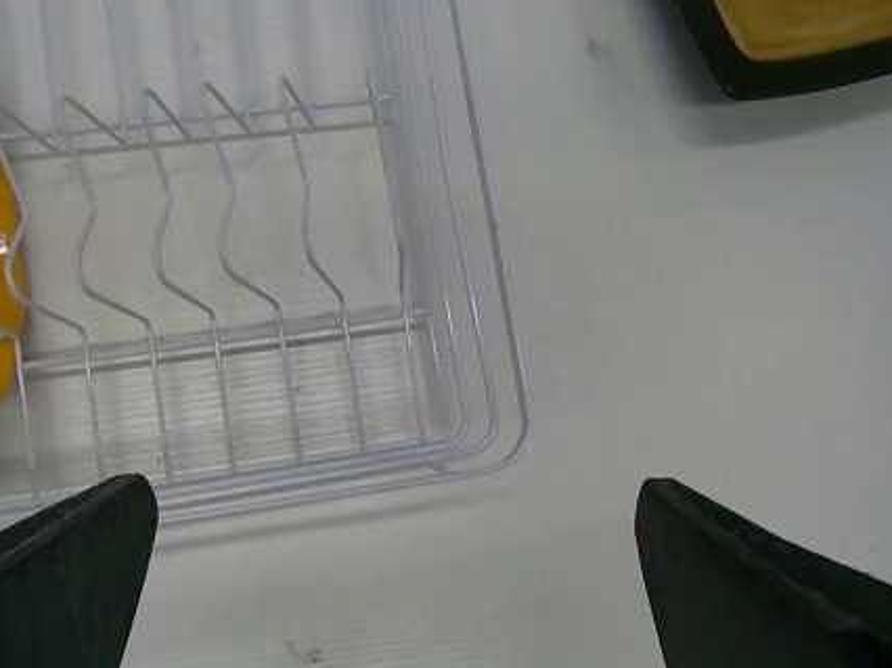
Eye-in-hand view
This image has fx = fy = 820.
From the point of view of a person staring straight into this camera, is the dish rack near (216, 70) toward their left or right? right
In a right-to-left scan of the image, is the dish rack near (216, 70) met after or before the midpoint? after
